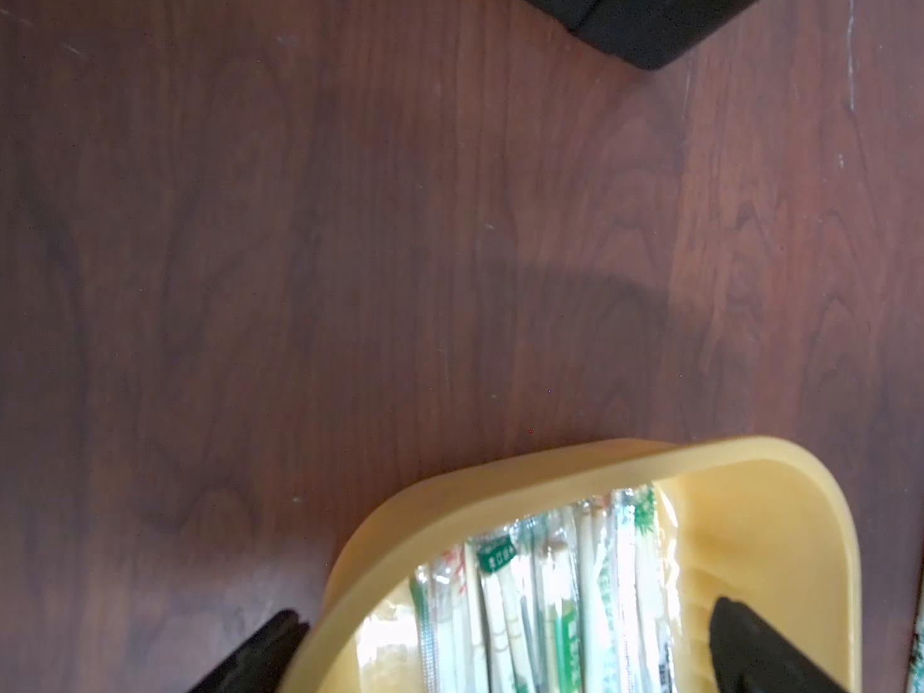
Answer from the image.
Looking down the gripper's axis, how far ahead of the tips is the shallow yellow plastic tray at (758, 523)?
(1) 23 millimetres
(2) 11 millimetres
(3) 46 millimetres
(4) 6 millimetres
(3) 46 millimetres
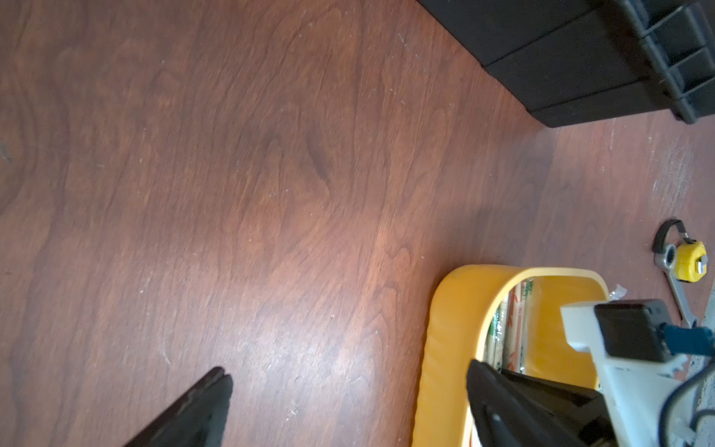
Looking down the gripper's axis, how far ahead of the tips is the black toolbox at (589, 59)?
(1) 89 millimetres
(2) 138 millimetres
(2) 138 millimetres
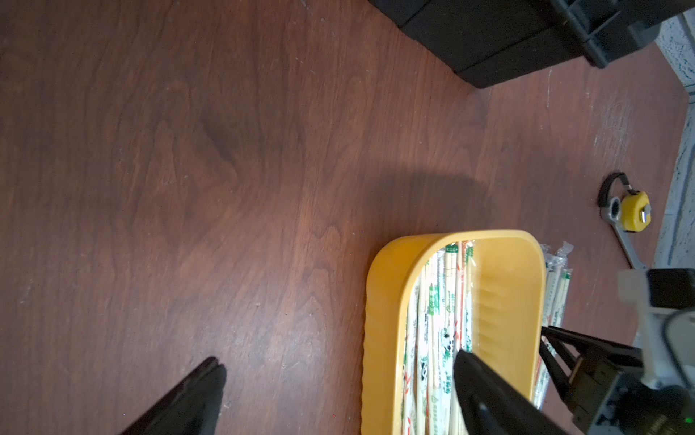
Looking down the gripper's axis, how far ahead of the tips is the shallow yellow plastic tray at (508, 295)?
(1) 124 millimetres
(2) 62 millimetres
(1) 124 millimetres
